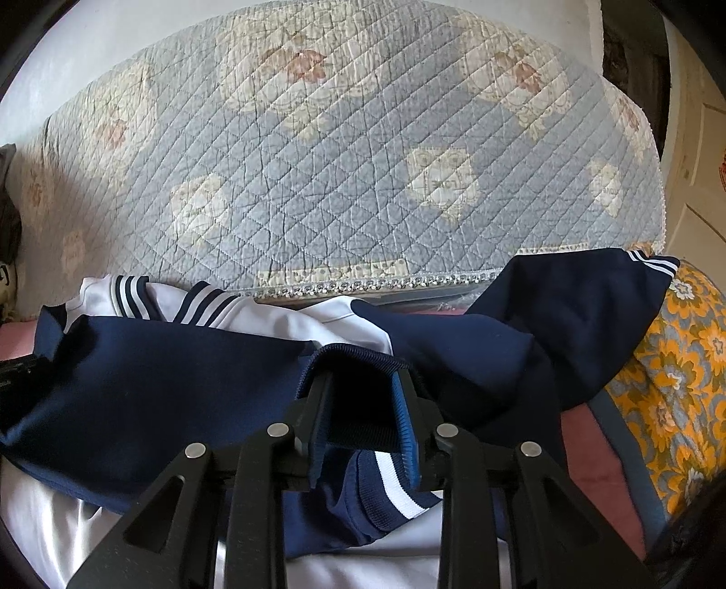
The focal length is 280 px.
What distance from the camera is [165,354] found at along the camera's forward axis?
18.4 cm

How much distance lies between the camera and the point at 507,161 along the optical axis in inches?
11.21

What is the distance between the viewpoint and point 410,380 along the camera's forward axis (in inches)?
4.34

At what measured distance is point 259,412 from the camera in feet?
0.511

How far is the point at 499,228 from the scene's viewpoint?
0.306m

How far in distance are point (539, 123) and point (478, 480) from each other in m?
0.419

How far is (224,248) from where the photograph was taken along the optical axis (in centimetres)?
28.0

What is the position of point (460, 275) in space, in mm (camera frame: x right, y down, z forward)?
(108, -32, 294)

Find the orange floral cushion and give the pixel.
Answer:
(681, 363)

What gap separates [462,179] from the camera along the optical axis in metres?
0.291

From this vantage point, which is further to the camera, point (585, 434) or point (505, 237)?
point (505, 237)

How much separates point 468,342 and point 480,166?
0.249 m

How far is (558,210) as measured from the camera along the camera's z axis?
0.994ft

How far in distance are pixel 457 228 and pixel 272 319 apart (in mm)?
225

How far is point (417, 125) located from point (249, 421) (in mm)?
331

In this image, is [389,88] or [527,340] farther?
[389,88]

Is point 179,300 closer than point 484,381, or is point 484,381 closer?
point 484,381

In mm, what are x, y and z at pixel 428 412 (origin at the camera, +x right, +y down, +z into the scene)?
(23, 38, 90)
